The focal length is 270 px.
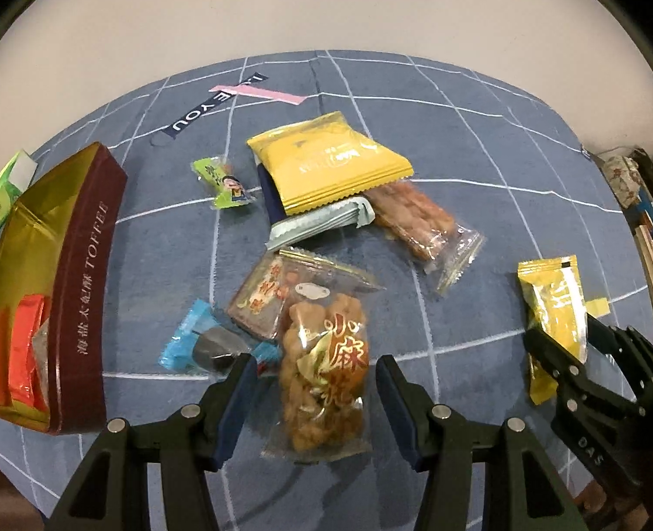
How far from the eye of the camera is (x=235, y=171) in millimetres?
191

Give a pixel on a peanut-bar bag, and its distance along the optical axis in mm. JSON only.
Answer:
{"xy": [424, 222], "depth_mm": 157}

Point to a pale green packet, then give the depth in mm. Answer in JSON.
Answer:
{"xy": [320, 219], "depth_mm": 128}

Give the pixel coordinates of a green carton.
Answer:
(4, 191)

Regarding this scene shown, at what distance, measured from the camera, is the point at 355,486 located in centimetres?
10.5

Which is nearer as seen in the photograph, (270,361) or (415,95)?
(270,361)

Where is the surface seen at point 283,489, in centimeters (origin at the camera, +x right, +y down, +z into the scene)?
(-2.2, 11.8, 10.3)

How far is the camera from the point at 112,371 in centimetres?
12.4

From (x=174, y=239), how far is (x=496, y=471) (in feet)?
0.695

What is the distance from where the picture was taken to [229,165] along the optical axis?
19.1 centimetres

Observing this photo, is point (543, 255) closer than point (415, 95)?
Yes

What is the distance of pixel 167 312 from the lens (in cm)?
14.4

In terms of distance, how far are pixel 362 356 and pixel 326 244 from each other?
3.07 inches

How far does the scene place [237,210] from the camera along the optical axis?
6.90 inches

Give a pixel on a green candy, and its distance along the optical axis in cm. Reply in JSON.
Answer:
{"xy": [224, 183], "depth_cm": 16.3}

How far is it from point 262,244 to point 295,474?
138 mm

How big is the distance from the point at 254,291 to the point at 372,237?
0.082 metres

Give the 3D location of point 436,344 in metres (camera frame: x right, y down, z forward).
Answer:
(0.064, 0.044, 0.141)

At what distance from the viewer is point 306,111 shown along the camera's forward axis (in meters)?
0.225

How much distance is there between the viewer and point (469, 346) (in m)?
0.140

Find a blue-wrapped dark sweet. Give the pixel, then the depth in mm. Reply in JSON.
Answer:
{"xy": [211, 343], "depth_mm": 118}

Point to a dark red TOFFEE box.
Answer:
(81, 301)

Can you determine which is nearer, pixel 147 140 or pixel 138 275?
pixel 138 275
